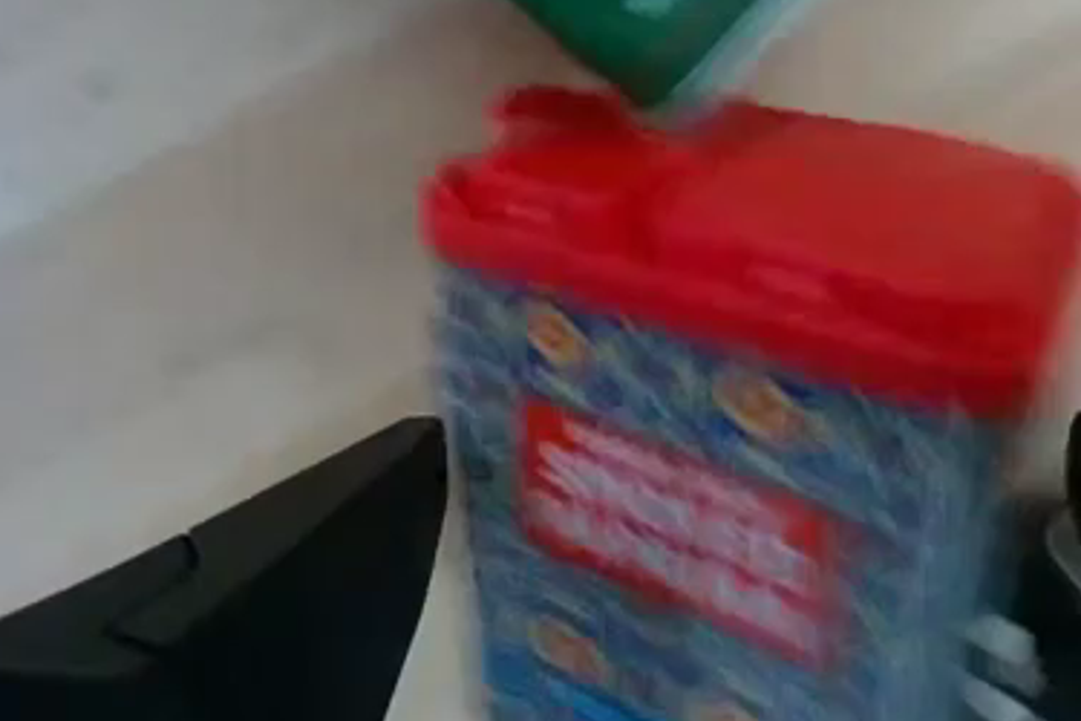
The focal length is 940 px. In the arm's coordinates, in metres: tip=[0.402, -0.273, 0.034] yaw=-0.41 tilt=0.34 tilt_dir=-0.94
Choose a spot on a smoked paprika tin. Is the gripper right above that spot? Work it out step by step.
Smoked paprika tin: at (759, 292)
Where the gripper would land: (760, 451)
Gap right in the picture ≈ -0.006 m
Gap up in the picture ≈ 0.028 m
Picture right, in the arm's axes = (cos(yaw), sin(yaw)) = (cos(-0.41), sin(-0.41)) = (0.917, -0.399)
Picture up, in the arm's axes = (-sin(yaw), cos(yaw)) = (0.399, 0.917)
Move = gap right × picture right + gap up × picture up = -0.006 × (0.917, -0.399) + 0.028 × (0.399, 0.917) = (0.006, 0.028) m
Goal = tip + move = (0.402, -0.273) + (0.006, 0.028) = (0.408, -0.245) m
Distance to move = √(0.006² + 0.028²) = 0.029 m
Lined up (within 0.02 m)? 0.029 ≥ 0.02, so no
